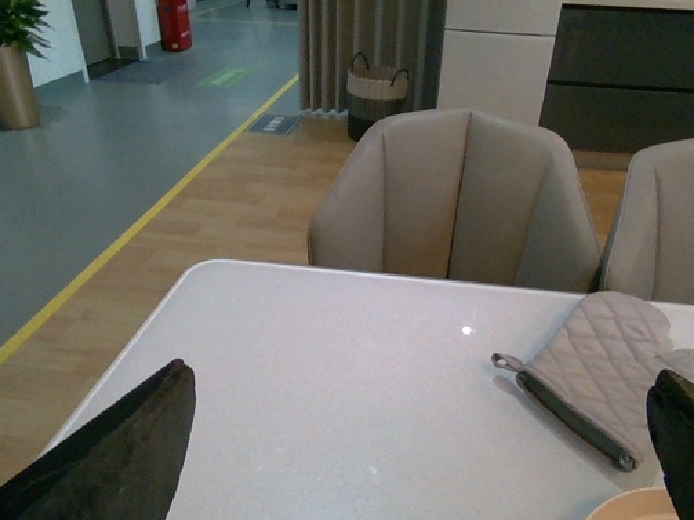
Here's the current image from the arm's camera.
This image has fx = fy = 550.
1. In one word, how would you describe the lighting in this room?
Dim
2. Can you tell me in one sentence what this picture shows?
A white table with a quilted oven mitt on it stands in front of two padded chairs, with dark gripper fingers showing at the edges of the view.
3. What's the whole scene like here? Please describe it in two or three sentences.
A glossy white table with a rounded corner fills the foreground, holding a pale quilted oven mitt and part of a peach-colored round item, with two beige-grey padded chairs behind it. Beyond them are a curtain, a two-tone basket with handles and some cabinets on a wood-look floor. A yellow line separates that floor from a blue-grey one, where a potted plant and a red object stand further back.
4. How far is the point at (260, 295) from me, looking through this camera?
It's roughly 75.3 cm from the lens.
